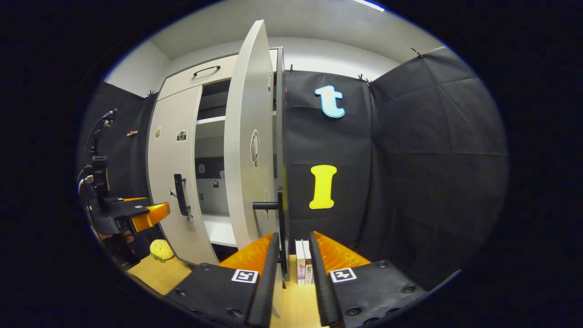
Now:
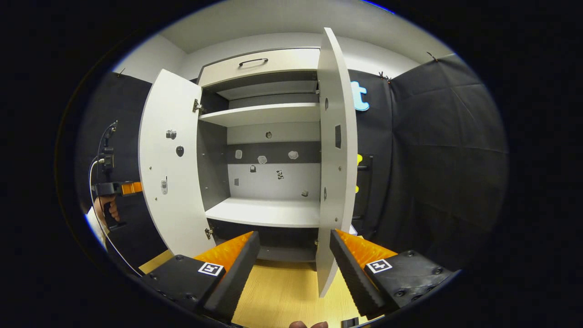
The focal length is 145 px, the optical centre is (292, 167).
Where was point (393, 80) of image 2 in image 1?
[373, 82]
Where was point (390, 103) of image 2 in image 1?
[369, 107]
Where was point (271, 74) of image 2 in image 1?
[222, 82]
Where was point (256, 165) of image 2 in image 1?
[218, 180]
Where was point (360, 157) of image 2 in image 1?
[333, 169]
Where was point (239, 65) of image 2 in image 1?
[194, 75]
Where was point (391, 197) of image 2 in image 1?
[371, 210]
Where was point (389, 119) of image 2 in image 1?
[367, 125]
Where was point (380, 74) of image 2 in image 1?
[360, 76]
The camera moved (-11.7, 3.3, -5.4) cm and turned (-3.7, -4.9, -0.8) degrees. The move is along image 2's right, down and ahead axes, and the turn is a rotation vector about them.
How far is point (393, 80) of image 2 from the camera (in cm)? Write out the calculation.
In image 1: (373, 82)
Lens distortion: too large to triangulate
Depth ~ 68.9 cm
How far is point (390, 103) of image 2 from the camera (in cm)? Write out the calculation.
In image 1: (369, 107)
Lens distortion: too large to triangulate
Depth ~ 78.2 cm
